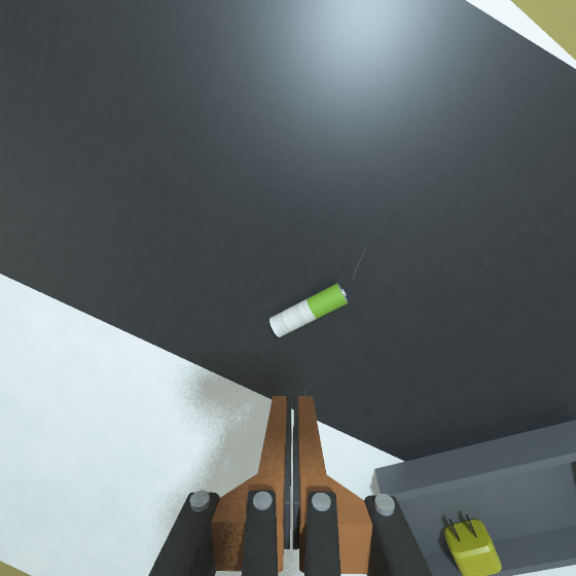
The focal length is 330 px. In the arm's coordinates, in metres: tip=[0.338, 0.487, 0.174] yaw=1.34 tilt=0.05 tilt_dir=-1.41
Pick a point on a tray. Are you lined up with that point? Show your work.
Tray: at (503, 506)
Where the gripper would land: (299, 319)
Gap right in the image ≈ 0.163 m
Gap up in the image ≈ -0.159 m
Image right, in the arm's axes = (cos(yaw), sin(yaw)) = (cos(1.34), sin(1.34)) = (0.229, 0.973)
Image up, in the arm's axes = (-sin(yaw), cos(yaw)) = (-0.973, 0.229)
Move = gap right × image right + gap up × image up = 0.163 × (0.229, 0.973) + (-0.159) × (-0.973, 0.229) = (0.192, 0.122) m
Goal = tip + move = (0.338, 0.487) + (0.192, 0.122) = (0.530, 0.609) m
Length of the move = √(0.192² + 0.122²) = 0.227 m
Lined up (within 0.02 m)? 0.227 ≥ 0.02, so no
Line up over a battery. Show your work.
Battery: at (308, 310)
Where the gripper would land: (299, 319)
Gap right in the image ≈ 0.005 m
Gap up in the image ≈ 0.007 m
Image right, in the arm's axes = (cos(yaw), sin(yaw)) = (cos(1.34), sin(1.34)) = (0.229, 0.973)
Image up, in the arm's axes = (-sin(yaw), cos(yaw)) = (-0.973, 0.229)
Move = gap right × image right + gap up × image up = 0.005 × (0.229, 0.973) + 0.007 × (-0.973, 0.229) = (-0.006, 0.006) m
Goal = tip + move = (0.338, 0.487) + (-0.006, 0.006) = (0.332, 0.493) m
Length of the move = √((-0.006)² + 0.006²) = 0.008 m
Lined up before the move (within 0.02 m)? 0.008 < 0.02, so yes
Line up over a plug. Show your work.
Plug: at (472, 548)
Where the gripper would land: (299, 319)
Gap right in the image ≈ 0.133 m
Gap up in the image ≈ -0.175 m
Image right, in the arm's axes = (cos(yaw), sin(yaw)) = (cos(1.34), sin(1.34)) = (0.229, 0.973)
Image up, in the arm's axes = (-sin(yaw), cos(yaw)) = (-0.973, 0.229)
Move = gap right × image right + gap up × image up = 0.133 × (0.229, 0.973) + (-0.175) × (-0.973, 0.229) = (0.201, 0.089) m
Goal = tip + move = (0.338, 0.487) + (0.201, 0.089) = (0.539, 0.576) m
Length of the move = √(0.201² + 0.089²) = 0.220 m
Lined up before the move (within 0.02 m)? 0.220 ≥ 0.02, so no
